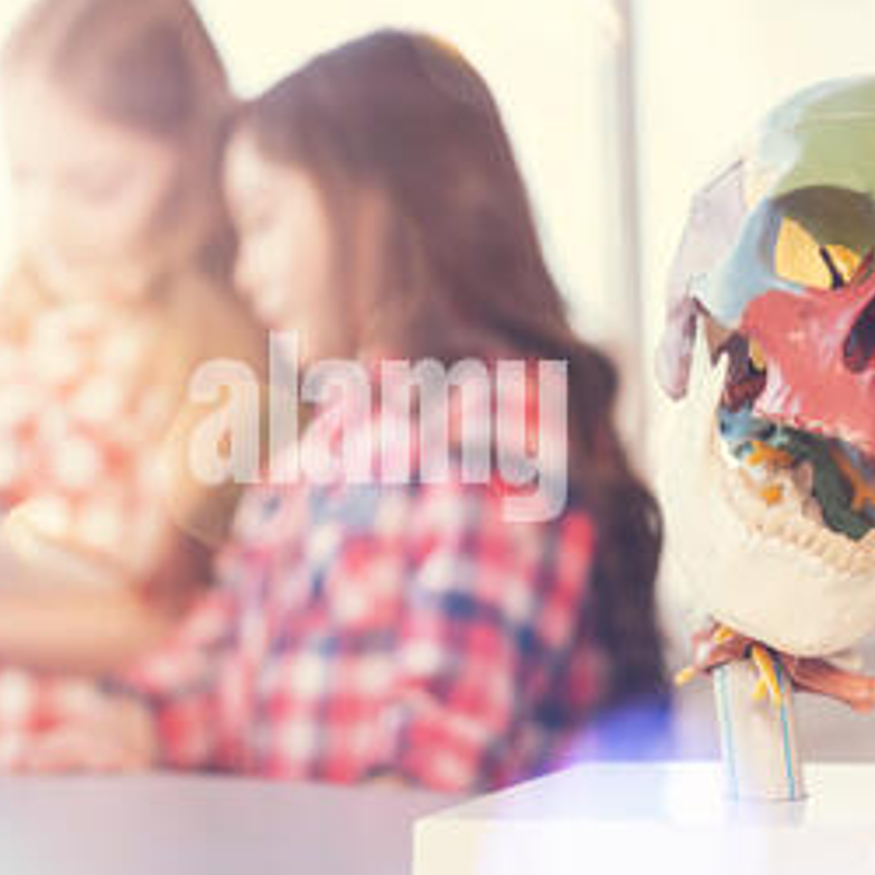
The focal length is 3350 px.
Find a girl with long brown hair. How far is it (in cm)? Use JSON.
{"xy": [397, 488], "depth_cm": 208.7}
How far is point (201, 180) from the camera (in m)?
2.148
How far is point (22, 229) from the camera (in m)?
2.168
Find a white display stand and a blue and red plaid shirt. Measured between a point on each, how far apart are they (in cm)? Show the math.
White display stand: at (757, 841), depth ≈ 142.5 cm
Blue and red plaid shirt: at (386, 621), depth ≈ 207.8 cm
Difference in the image plane ≈ 16.9 cm
Depth difference = 207.8 − 142.5 = 65.3 cm
Total distance = √(difference in the image plane² + depth difference²) = √(16.9² + 65.3²) = 67.5 cm
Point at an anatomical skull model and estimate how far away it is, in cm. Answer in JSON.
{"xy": [855, 372], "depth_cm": 144.1}
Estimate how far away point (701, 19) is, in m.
2.049
